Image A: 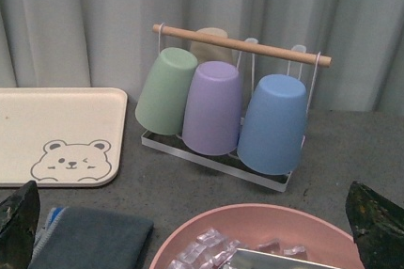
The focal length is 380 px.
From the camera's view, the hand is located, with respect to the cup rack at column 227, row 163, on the left.
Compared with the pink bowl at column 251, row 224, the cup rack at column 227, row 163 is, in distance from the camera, farther.
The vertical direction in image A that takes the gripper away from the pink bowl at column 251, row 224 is up.
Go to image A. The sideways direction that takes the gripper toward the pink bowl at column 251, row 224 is right.
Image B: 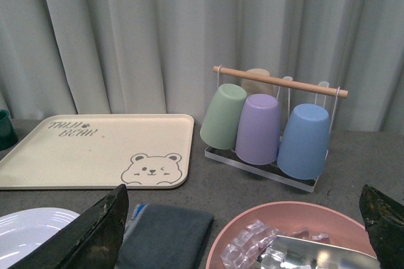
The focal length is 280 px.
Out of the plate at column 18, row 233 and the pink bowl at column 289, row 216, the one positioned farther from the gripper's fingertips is the plate.
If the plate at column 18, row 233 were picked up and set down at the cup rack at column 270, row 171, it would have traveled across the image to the right.
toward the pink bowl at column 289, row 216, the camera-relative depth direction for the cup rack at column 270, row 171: closer
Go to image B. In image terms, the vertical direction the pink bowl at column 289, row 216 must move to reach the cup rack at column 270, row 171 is up.
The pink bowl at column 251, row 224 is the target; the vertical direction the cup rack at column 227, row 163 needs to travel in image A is down.
